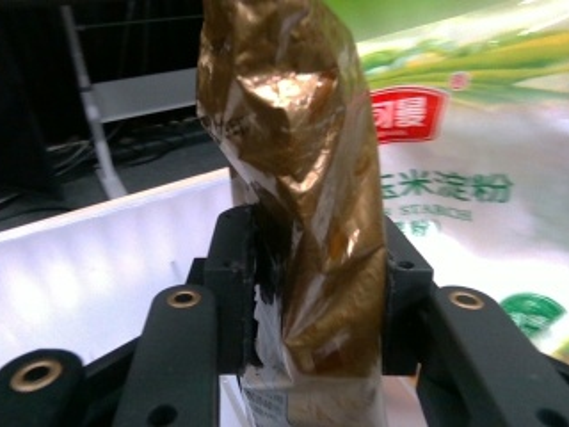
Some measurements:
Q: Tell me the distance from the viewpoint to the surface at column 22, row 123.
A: 110.7 centimetres
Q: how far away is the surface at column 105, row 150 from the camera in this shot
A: 147.4 centimetres
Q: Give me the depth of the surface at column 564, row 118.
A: 10.6 centimetres
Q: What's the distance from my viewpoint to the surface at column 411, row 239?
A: 14.9 centimetres
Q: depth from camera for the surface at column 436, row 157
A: 13.0 centimetres
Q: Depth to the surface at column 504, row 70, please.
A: 11.1 centimetres
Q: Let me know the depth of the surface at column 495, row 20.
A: 11.3 centimetres
